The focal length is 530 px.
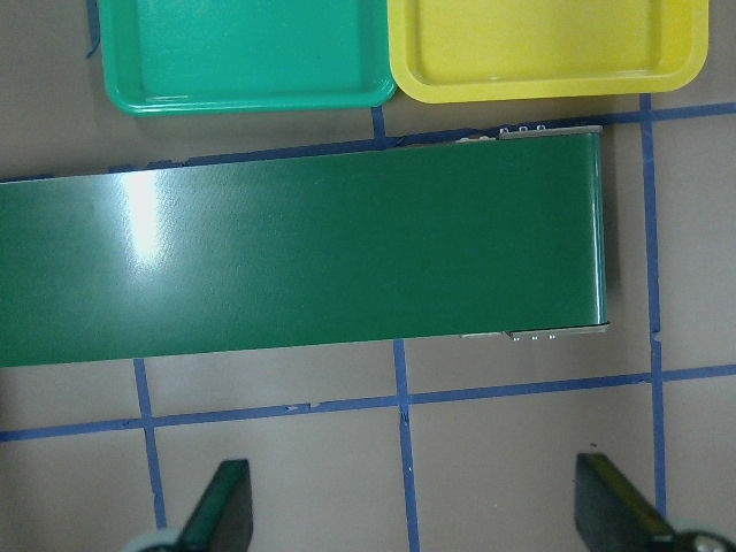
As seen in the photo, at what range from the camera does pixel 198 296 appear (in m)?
0.43

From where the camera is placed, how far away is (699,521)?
515 mm

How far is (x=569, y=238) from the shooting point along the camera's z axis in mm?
419

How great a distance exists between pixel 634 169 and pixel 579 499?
0.41 meters

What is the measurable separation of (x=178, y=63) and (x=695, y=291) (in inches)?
20.15

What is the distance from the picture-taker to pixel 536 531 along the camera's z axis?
20.43 inches

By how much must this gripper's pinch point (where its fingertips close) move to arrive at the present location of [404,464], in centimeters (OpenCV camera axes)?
(2.1, 12.3, 35.3)

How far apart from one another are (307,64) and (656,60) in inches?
12.00

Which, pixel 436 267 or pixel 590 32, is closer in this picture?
pixel 436 267

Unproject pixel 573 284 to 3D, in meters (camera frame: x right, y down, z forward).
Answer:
(0.160, 0.007, 0.421)

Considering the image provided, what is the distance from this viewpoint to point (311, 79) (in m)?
0.47

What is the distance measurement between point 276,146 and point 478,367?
276mm

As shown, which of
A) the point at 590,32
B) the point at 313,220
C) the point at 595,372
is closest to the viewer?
the point at 313,220

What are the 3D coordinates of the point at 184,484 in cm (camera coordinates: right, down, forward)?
(-18.1, 20.3, 52.1)

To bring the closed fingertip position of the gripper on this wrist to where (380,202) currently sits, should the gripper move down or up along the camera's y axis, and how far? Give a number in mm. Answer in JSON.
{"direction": "up", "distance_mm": 115}

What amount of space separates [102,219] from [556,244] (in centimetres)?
35.8

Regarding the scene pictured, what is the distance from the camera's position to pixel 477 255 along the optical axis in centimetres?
42.1

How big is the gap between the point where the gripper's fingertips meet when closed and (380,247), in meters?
0.27

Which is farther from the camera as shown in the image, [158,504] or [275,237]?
[158,504]

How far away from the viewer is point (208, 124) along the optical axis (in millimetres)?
483

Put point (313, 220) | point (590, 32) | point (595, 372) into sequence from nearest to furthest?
point (313, 220) < point (590, 32) < point (595, 372)

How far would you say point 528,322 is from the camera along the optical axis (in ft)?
1.39

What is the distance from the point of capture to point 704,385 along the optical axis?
0.50 meters

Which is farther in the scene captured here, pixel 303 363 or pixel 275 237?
pixel 303 363

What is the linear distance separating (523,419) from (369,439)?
147 mm

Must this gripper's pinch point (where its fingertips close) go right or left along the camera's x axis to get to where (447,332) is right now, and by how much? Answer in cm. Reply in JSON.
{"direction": "right", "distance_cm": 5.0}

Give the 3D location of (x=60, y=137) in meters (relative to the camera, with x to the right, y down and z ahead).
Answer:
(-0.283, -0.127, 0.487)
